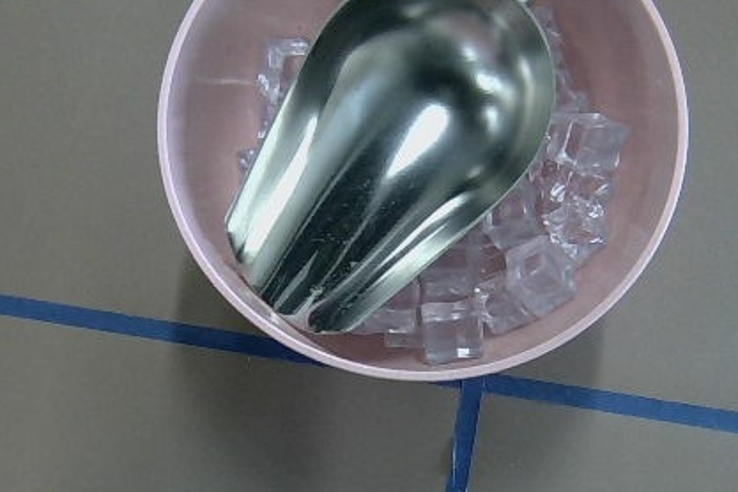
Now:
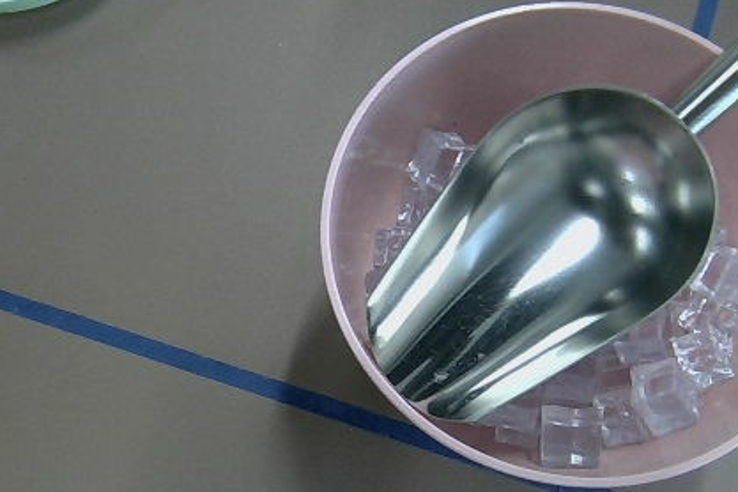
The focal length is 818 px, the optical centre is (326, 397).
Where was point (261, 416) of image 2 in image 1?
[157, 360]
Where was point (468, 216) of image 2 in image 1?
[315, 122]
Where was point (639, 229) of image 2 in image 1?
[488, 106]
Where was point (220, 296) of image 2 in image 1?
[97, 245]
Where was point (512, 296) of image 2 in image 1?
[376, 199]
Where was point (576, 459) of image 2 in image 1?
[462, 352]
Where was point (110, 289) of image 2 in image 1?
out of view
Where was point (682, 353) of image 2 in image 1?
[555, 228]
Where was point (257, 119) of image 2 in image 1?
[106, 55]
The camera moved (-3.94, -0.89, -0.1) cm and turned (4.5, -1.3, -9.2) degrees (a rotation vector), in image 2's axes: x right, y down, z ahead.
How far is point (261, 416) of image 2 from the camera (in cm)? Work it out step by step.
In image 1: (157, 360)
Lens distortion: small
With the camera's turn undone = (157, 360) rotated by (-4.5, 1.3, 9.2) degrees = (179, 399)
Disparity in x = 179 − 261 = -82 px
Pixels from centre = 179 − 326 = -147 px
Depth = (focal length × move right − pixels from centre × move ahead) ÷ disparity = (818 × (-3.94) − (-147) × (-0.1)) ÷ (-82) = (-3222.92 − 14.7) ÷ (-82) = -3237.62 ÷ (-82) = 39.5 cm
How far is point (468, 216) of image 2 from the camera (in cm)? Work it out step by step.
In image 1: (315, 122)
Lens distortion: small
With the camera's turn undone = (315, 122) rotated by (-4.5, 1.3, 9.2) degrees = (372, 195)
Disparity in x = 372 − 468 = -96 px
Pixels from centre = 372 − 326 = 46 px
Depth = (focal length × move right − pixels from centre × move ahead) ÷ disparity = (818 × (-3.94) − 46 × (-0.1)) ÷ (-96) = (-3222.92 − (-4.6)) ÷ (-96) = -3218.32 ÷ (-96) = 33.5 cm
